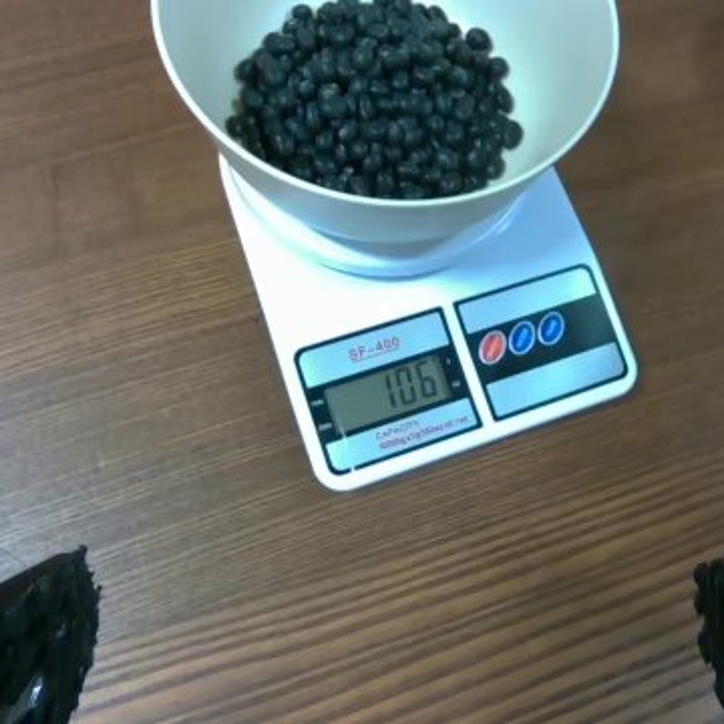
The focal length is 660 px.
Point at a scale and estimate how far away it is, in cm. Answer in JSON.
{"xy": [449, 340], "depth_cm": 28.6}
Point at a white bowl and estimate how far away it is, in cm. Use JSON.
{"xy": [554, 33], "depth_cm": 27.7}
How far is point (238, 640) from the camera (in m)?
0.262
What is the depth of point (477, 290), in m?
0.292
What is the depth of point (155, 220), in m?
0.310
